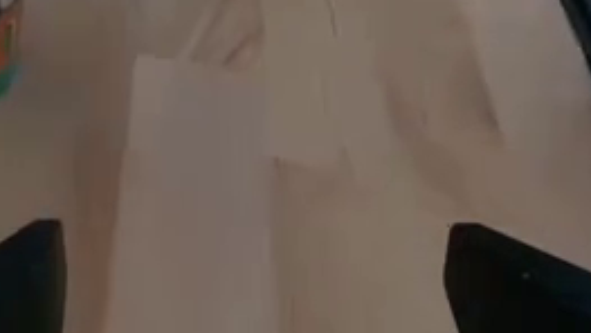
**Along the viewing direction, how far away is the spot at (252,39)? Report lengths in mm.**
269 mm.

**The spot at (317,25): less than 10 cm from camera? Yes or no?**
No.

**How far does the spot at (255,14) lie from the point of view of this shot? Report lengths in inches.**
11.0 in.

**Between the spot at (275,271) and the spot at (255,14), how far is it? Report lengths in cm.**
11.0 cm.

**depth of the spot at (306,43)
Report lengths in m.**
0.279 m.

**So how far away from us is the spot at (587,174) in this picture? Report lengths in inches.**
11.5 in.

